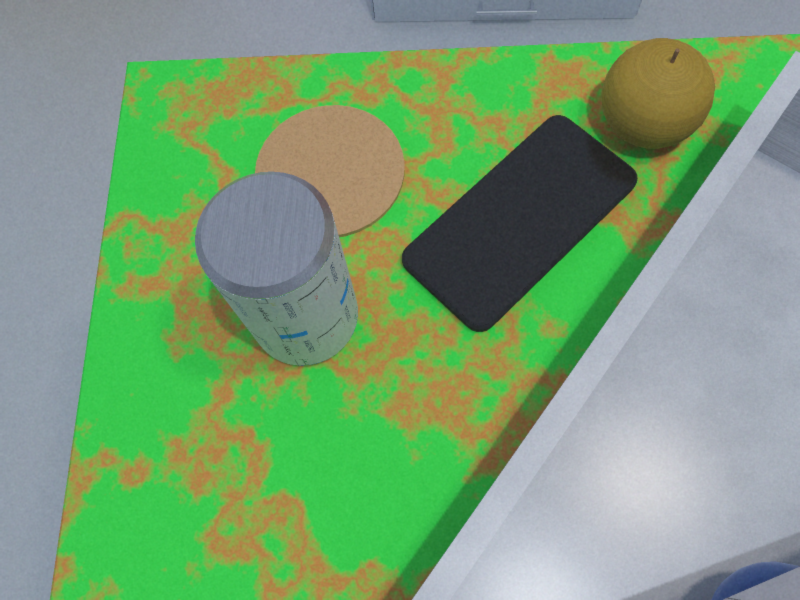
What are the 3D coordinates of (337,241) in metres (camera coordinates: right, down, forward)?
(-0.030, -0.028, 0.347)

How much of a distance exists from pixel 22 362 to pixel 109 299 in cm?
114.5

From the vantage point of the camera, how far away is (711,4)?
66.25 inches

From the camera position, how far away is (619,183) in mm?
462

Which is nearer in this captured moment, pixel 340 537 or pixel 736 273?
pixel 340 537

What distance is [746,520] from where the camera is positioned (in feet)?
1.28

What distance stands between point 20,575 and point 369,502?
1.18 meters

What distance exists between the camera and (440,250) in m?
0.45

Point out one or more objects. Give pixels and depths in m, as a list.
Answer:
- can [279, 265]: 0.327 m
- phone [518, 222]: 0.455 m

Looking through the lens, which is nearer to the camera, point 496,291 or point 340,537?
point 340,537

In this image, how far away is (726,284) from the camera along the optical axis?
17.33 inches

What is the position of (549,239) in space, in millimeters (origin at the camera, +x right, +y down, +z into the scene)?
(94, -38, 450)

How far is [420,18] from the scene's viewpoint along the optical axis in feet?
5.53

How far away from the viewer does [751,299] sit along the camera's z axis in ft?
1.43

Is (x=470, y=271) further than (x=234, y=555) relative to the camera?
Yes

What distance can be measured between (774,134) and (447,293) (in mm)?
230

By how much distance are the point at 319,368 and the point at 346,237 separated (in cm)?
8.9

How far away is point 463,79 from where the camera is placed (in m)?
0.51
